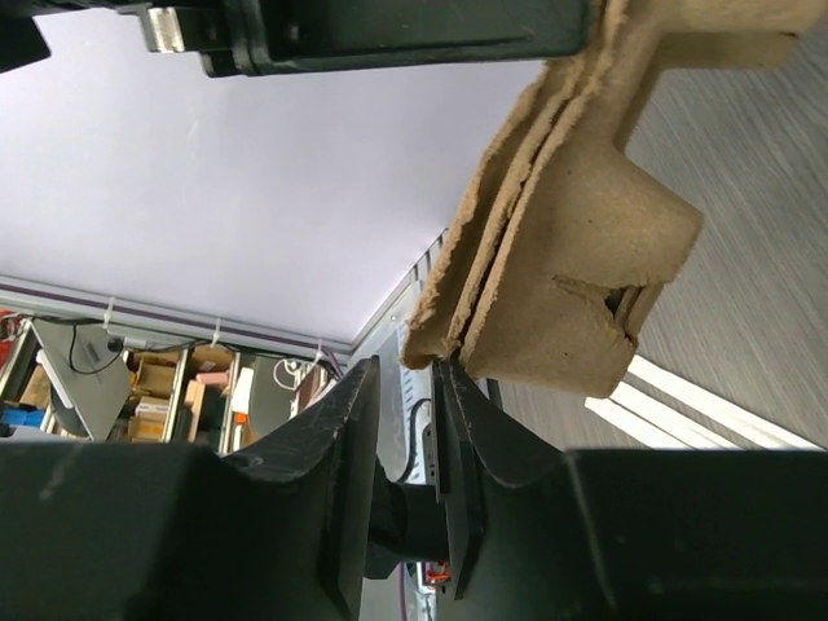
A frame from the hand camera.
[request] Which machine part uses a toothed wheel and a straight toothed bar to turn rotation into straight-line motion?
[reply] A rack and pinion
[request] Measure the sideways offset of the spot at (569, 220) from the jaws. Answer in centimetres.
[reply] right 4.7
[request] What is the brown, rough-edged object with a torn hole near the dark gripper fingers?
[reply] It looks like a piece of molded pulp or cardboard packaging.
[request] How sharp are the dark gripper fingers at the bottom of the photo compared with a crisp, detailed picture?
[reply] They look rather soft and lack fine detail.
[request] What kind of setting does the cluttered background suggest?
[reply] A workshop or lab
